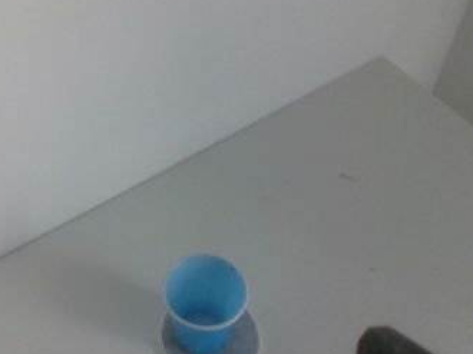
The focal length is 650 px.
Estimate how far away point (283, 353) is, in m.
0.586
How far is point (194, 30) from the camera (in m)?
0.585
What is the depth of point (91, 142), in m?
0.611
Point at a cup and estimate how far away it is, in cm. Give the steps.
Position in the image: (205, 290)
Edge pixels: (194, 255), (221, 349)
Size in the image = √((221 − 194)² + (349 − 255)²) = 98 px
Actual size ≈ 8.7 cm
Distance from the camera = focal length × actual size ÷ size in the image = 650 × 8.7 ÷ 98 = 57.7 cm
